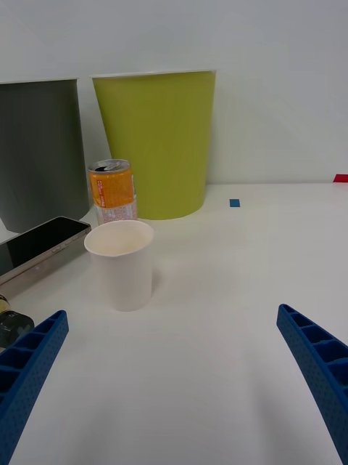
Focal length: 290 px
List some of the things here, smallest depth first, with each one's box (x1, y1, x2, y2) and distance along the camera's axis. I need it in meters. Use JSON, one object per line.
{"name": "white paper cup", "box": [84, 220, 154, 311], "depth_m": 0.334}
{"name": "orange soda can", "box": [88, 159, 137, 225], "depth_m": 0.336}
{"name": "smartphone", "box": [0, 217, 91, 285], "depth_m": 0.353}
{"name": "yellow-green bin", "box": [92, 70, 215, 219], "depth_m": 0.407}
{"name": "dark gray bin", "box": [0, 79, 89, 232], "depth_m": 0.439}
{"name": "blue square", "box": [230, 199, 240, 207], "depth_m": 0.545}

